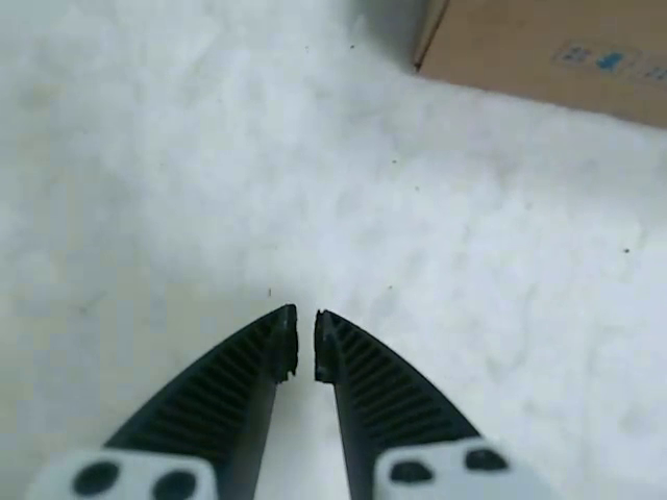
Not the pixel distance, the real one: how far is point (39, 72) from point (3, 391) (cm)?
9.6 cm
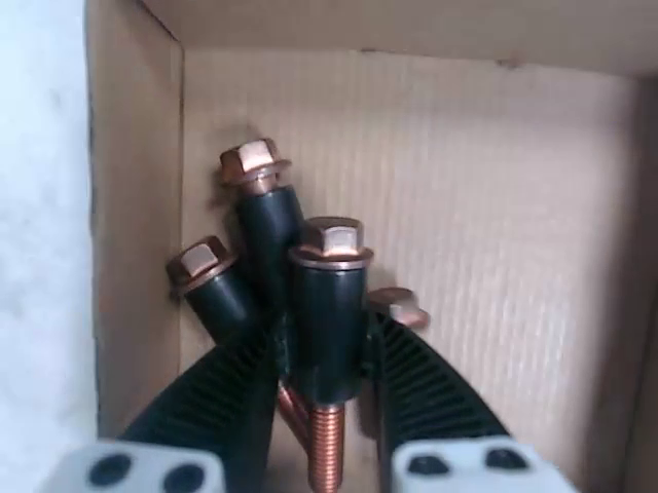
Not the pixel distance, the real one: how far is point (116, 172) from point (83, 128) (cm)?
2.6 cm
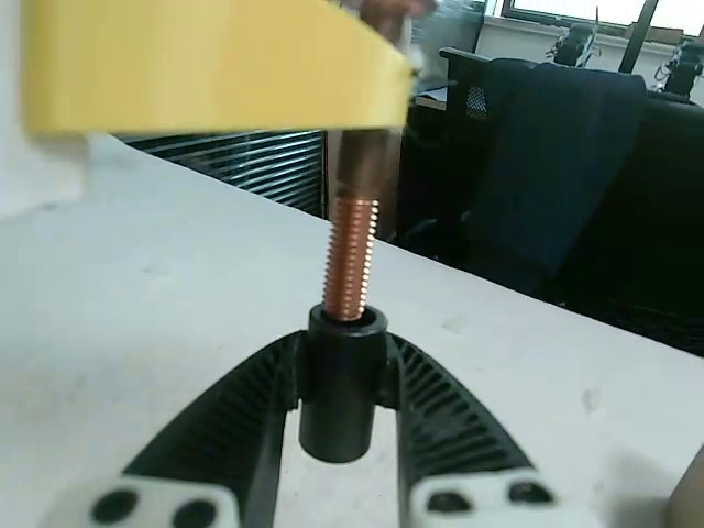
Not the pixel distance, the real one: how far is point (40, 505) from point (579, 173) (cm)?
45.6 cm
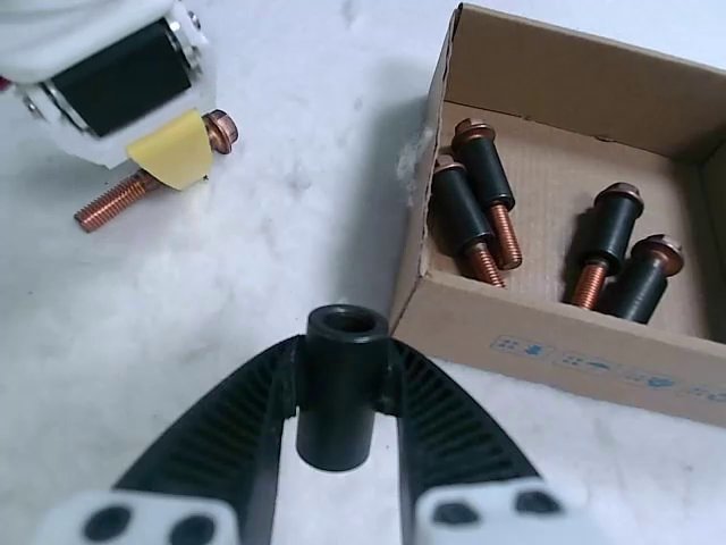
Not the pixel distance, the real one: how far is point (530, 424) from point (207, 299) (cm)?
12.4 cm
